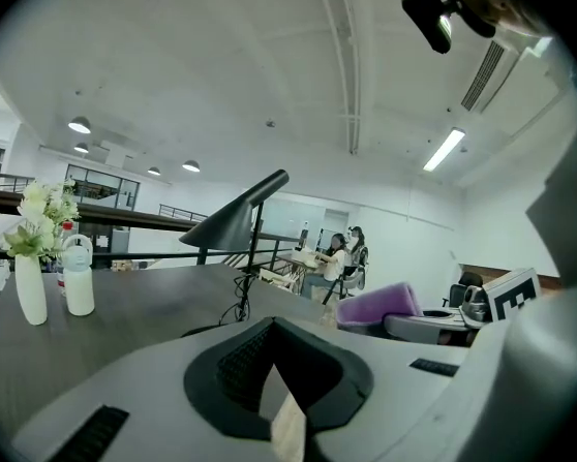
Along the camera's viewing axis, pixel (279, 213) is 16.3 ft out.
The scene depth at pixel (404, 251) is 10.5 ft.
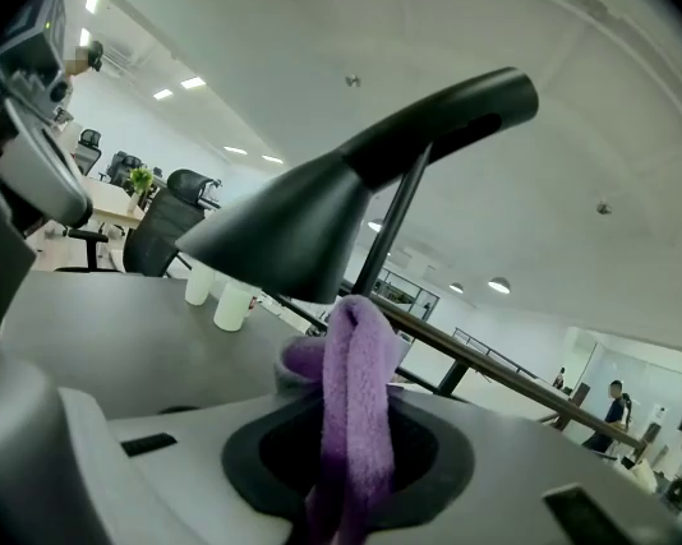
Along the camera's viewing axis, pixel (332, 208) is 0.4 ft out.
The scene depth at pixel (254, 364) is 1.4 ft.
